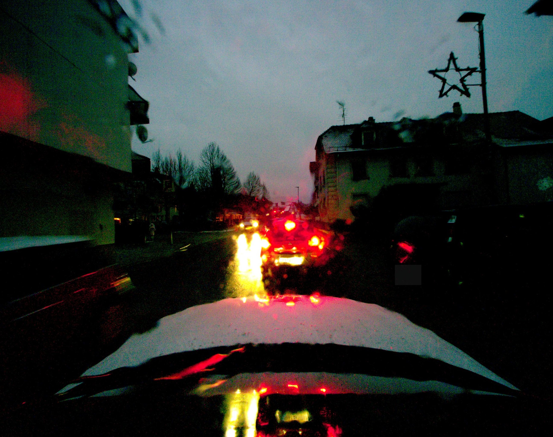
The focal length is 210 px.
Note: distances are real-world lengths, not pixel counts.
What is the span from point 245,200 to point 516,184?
107ft

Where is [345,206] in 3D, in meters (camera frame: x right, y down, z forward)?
(5.37, -0.91, 17.00)

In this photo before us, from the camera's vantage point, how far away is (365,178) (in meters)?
16.9

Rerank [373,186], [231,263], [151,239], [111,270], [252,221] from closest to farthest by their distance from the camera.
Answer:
1. [111,270]
2. [231,263]
3. [151,239]
4. [373,186]
5. [252,221]

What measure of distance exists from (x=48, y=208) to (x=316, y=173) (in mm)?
21852

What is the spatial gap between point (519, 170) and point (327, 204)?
13421mm

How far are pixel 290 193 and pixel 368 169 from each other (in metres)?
13.9

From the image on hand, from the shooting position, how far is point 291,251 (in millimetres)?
5256

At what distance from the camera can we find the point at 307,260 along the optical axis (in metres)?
5.21

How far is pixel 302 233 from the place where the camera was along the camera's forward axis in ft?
17.6

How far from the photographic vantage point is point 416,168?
1654cm

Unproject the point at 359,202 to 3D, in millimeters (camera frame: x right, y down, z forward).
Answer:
(6563, -1178, 17090)

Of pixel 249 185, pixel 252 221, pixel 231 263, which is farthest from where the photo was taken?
pixel 249 185

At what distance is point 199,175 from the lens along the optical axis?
25.6 m

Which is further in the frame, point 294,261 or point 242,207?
point 242,207

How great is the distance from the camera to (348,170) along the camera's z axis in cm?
1700

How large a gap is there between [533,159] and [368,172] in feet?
35.7

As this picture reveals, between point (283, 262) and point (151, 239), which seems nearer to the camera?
point (283, 262)

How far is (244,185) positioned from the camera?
49581 millimetres

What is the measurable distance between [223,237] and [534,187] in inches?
906

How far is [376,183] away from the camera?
55.1 ft

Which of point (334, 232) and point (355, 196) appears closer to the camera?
point (334, 232)

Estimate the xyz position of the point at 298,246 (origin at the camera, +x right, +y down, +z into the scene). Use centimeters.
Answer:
(47, 75, 530)
